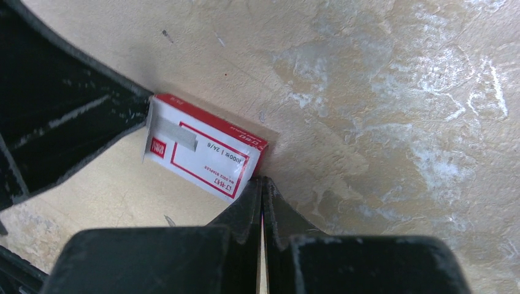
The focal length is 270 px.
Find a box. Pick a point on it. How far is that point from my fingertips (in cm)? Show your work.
Where the fingertips would meet: at (261, 197), depth ≈ 14.8 cm
Box: at (208, 150), depth ≈ 14.2 cm
Forward = object depth - fingertip depth = 14.2 - 14.8 = -0.6 cm
Right of the fingertips ≈ -2.8 cm
Down from the fingertips ≈ -2.6 cm
Distance = √(forward² + right² + down²) = √((-0.6)² + (-2.8)² + (-2.6)²) = 3.9 cm
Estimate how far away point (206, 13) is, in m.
0.13
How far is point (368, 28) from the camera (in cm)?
11.1
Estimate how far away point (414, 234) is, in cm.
13.1
